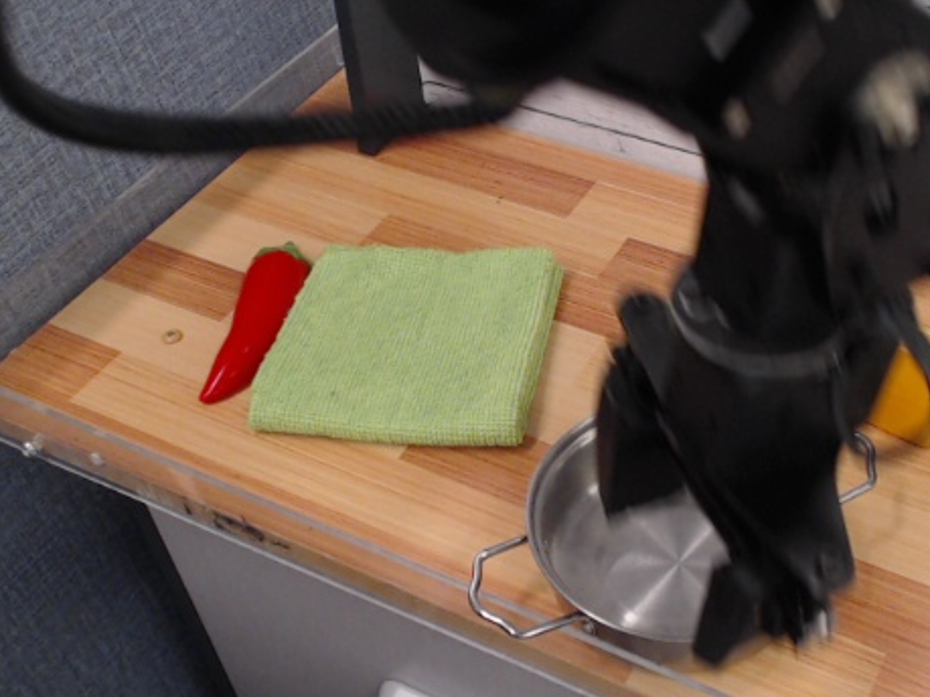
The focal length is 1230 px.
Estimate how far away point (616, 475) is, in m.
0.347
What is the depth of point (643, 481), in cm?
35.7
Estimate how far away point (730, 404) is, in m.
0.274
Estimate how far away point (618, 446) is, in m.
0.337
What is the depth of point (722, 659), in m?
0.320
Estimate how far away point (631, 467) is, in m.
0.348
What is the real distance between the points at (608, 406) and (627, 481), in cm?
2.9
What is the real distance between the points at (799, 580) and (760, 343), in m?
0.067
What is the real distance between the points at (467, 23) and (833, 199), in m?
0.090
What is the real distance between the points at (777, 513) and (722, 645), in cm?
4.5
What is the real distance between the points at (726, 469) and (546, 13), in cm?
15.8
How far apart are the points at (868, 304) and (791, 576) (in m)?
0.072
